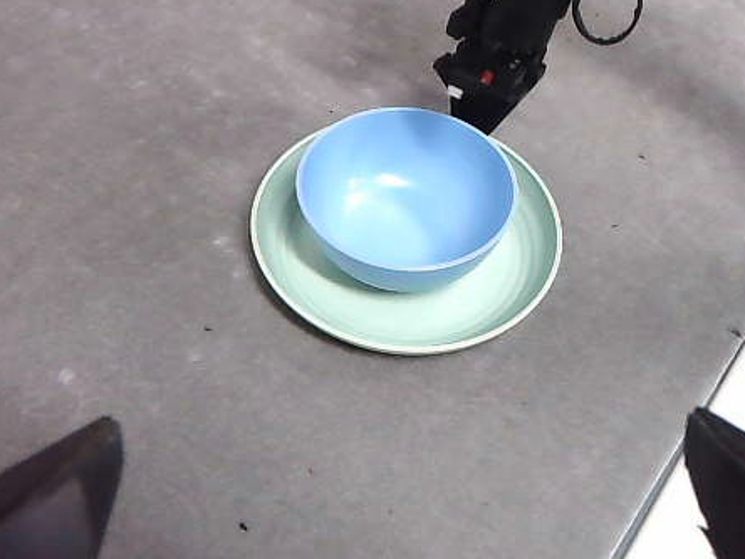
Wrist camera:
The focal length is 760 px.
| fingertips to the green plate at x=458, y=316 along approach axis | 32.1 centimetres |
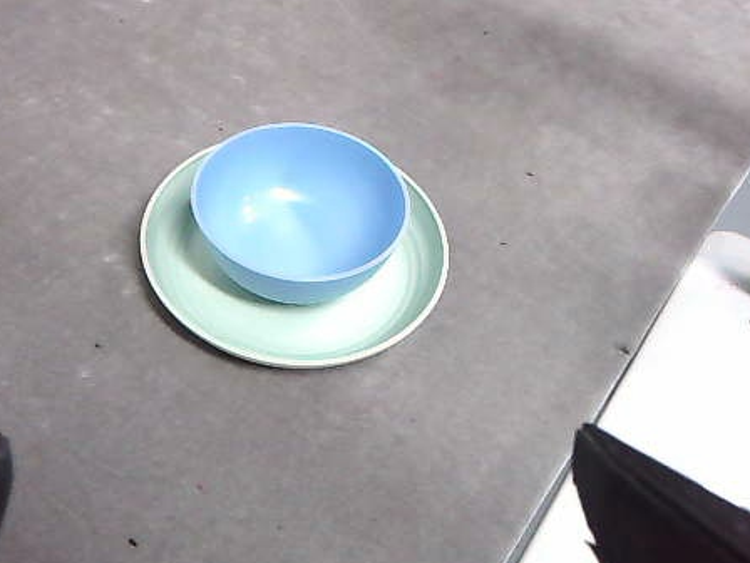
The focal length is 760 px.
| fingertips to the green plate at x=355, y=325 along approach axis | 32.7 centimetres |
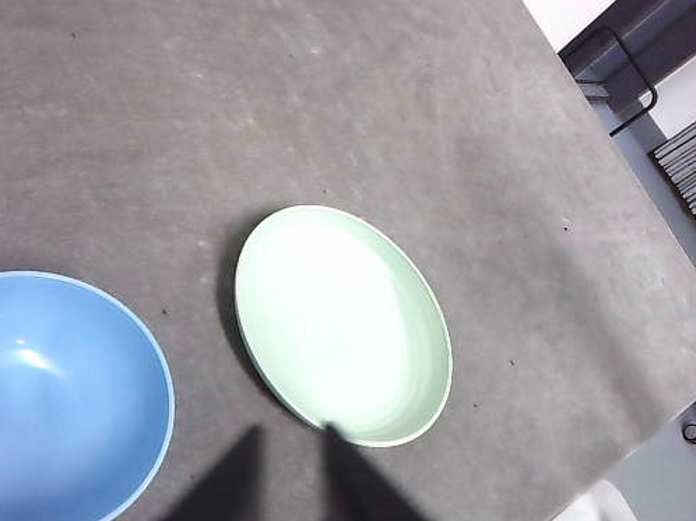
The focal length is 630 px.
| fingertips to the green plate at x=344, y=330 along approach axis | 35.1 centimetres |
